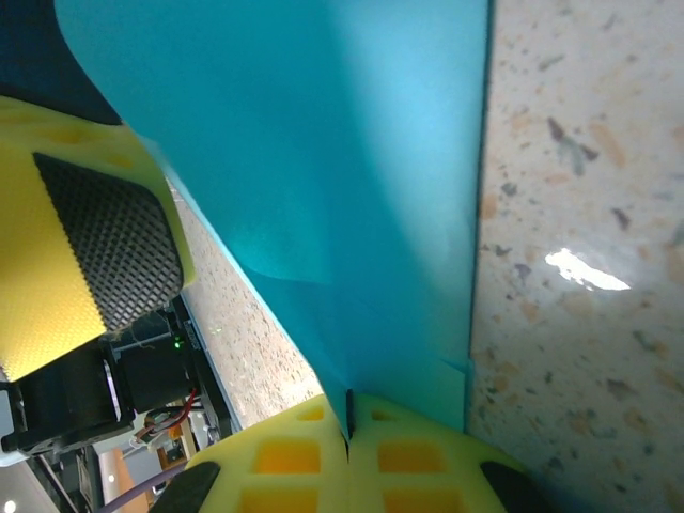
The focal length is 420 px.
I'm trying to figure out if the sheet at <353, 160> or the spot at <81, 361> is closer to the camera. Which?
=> sheet at <353, 160>
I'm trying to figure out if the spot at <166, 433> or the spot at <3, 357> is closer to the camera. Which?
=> spot at <3, 357>
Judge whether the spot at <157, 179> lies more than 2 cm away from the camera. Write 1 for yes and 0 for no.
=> 1
